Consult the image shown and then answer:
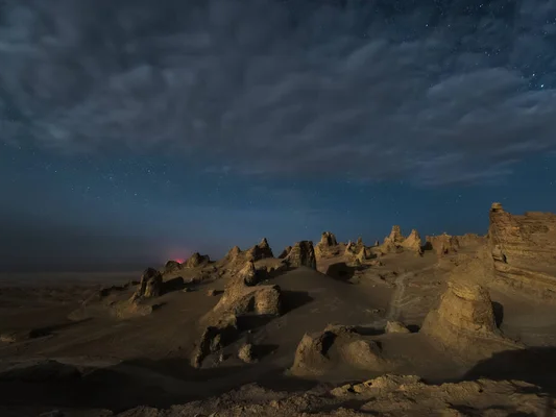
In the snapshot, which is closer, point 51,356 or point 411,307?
point 51,356

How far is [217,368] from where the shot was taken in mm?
17056

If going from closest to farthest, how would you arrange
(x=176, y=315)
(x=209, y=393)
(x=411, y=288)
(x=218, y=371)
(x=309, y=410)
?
(x=309, y=410), (x=209, y=393), (x=218, y=371), (x=176, y=315), (x=411, y=288)

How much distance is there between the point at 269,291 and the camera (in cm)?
2280

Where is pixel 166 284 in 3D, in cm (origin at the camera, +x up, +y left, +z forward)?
(-740, 1078, 3138)

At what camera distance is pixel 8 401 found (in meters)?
11.6

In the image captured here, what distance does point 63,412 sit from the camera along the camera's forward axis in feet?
34.1

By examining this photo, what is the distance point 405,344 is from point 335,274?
25.3m

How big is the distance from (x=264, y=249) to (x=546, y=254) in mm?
29767

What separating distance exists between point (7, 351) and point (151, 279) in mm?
10857

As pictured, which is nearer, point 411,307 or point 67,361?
point 67,361

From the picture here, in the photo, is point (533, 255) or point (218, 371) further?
point (533, 255)

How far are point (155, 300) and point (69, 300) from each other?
15559 mm

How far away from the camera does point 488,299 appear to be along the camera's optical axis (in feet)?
49.7

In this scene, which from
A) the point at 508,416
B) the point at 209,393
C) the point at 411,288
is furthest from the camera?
the point at 411,288

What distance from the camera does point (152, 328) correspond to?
23.1 metres

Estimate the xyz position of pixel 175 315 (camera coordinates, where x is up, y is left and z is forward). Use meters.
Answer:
(-8.55, 8.08, 25.66)

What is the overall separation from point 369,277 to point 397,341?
21.9m

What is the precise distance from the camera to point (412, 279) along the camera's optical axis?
116 ft

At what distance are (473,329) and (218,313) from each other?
15980 mm

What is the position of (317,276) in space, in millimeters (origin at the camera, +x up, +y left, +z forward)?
(-6518, -3791, 29947)

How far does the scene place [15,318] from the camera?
29.5 metres

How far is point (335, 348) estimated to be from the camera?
1509 cm
